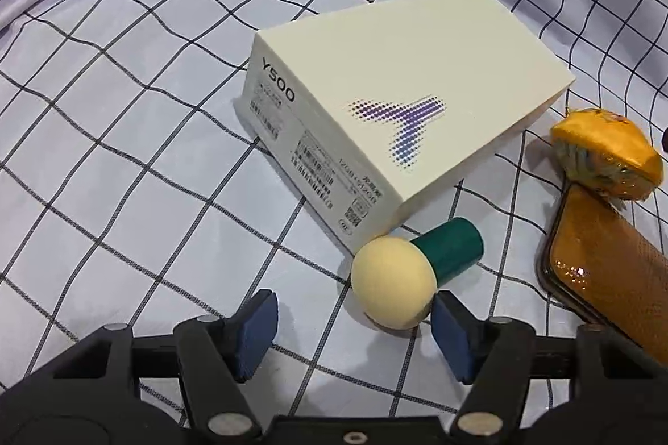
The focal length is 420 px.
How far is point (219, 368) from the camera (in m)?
0.077
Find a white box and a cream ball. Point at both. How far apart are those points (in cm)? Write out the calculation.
White box: pixel (376, 103), depth: about 16.0 cm
Cream ball: pixel (392, 277), depth: about 15.6 cm
Difference in the image plane: about 6.7 cm
Depth difference = 16.0 - 15.6 = 0.4 cm
Total distance = sqrt(difference in the image plane^2 + depth difference^2) = sqrt(6.7^2 + 0.4^2) = 6.7 cm
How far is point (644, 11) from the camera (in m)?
0.296
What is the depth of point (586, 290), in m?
0.196
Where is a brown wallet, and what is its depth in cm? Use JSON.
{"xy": [597, 265], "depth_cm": 20.4}
